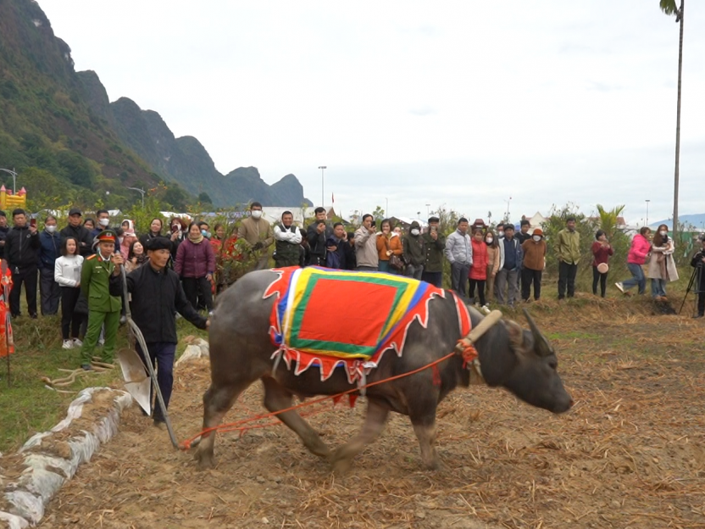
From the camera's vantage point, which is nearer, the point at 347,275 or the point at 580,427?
the point at 347,275

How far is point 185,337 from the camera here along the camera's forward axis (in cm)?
1064

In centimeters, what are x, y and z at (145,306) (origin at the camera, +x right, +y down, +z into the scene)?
(-176, 36, 652)

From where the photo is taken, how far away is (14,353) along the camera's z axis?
9497mm

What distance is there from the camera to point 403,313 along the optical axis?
17.7 ft

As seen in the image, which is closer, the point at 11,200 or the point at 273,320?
the point at 273,320

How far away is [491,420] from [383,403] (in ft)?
5.81

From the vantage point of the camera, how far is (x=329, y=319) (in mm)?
5356

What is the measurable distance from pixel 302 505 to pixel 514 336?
2.04m

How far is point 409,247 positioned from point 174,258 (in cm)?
411

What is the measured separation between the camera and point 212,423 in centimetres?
573

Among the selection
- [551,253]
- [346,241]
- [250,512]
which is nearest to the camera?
[250,512]

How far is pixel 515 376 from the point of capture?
5.80 meters

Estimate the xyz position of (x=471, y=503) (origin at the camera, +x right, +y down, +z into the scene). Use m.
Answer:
(0.76, 1.52, 4.88)

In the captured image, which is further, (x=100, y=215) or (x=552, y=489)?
(x=100, y=215)

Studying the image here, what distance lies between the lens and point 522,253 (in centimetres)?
1460

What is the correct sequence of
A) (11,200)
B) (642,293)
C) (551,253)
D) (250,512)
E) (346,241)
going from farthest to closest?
(11,200) → (551,253) → (642,293) → (346,241) → (250,512)

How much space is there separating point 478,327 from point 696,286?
12406 mm

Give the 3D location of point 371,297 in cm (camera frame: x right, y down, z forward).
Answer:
(14, 23, 541)

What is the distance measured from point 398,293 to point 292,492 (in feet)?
5.10

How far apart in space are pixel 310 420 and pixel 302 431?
51.6 inches

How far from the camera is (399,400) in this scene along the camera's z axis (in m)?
5.50

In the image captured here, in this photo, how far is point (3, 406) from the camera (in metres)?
6.98
